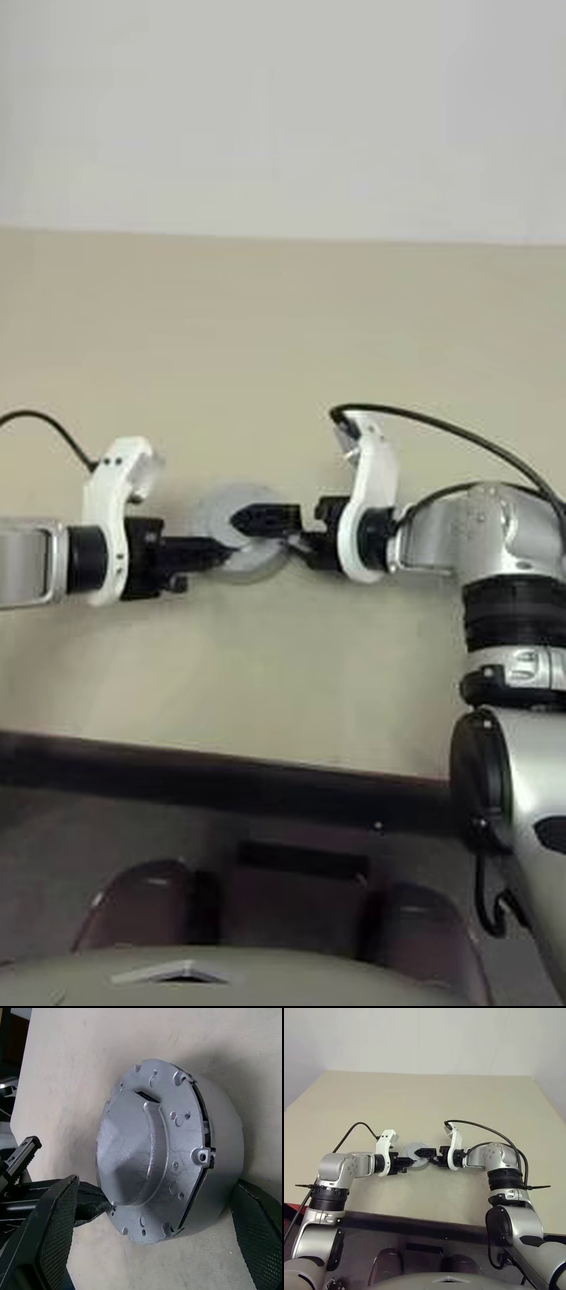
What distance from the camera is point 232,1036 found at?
11.6cm

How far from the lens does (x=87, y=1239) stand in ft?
0.66

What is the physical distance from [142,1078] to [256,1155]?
6.2cm

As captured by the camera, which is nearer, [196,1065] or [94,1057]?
[196,1065]

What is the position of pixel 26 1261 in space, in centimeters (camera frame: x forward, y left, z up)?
(5.8, 3.0, -2.9)

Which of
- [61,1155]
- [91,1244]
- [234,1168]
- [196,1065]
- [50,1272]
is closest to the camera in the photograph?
[50,1272]

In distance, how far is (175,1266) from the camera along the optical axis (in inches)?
4.94

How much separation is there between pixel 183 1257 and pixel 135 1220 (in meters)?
0.03

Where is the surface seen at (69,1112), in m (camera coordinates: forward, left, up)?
(0.273, 0.086, 0.043)

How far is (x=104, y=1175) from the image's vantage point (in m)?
0.12

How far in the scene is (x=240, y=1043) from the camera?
11.2 centimetres

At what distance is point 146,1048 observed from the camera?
172mm

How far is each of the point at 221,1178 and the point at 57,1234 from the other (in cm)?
6.2

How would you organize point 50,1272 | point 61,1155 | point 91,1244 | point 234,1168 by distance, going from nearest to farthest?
1. point 50,1272
2. point 234,1168
3. point 91,1244
4. point 61,1155

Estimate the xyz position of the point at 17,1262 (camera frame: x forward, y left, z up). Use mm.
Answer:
(58, 32, -30)

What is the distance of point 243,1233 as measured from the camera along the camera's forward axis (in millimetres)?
85

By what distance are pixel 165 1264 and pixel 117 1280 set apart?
0.05 m

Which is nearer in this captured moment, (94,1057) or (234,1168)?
(234,1168)

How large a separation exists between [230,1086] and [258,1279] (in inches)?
3.20

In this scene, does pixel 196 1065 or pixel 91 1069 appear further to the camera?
pixel 91 1069

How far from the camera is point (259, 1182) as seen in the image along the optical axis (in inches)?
3.93

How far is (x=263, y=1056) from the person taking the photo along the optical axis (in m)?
0.10

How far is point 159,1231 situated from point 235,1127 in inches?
2.06
